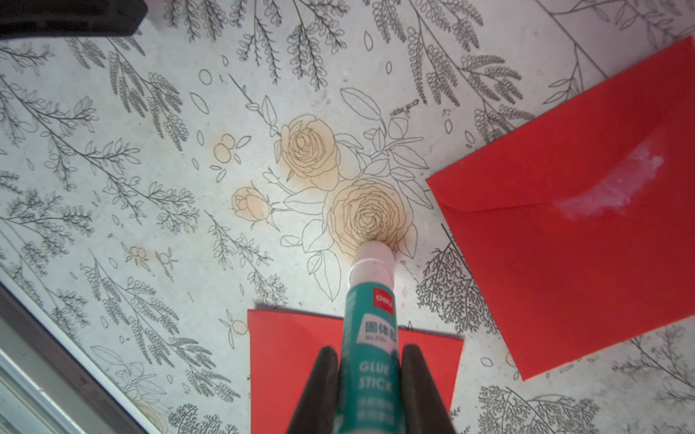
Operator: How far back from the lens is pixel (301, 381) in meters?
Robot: Somewhere near 0.174 m.
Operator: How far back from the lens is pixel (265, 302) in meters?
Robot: Somewhere near 0.161 m.
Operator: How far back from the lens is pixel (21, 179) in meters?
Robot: Somewhere near 0.153 m.
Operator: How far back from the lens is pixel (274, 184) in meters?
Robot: Somewhere near 0.140 m.
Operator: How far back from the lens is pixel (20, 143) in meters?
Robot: Somewhere near 0.147 m.
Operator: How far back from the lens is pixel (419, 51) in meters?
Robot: Somewhere near 0.115 m.
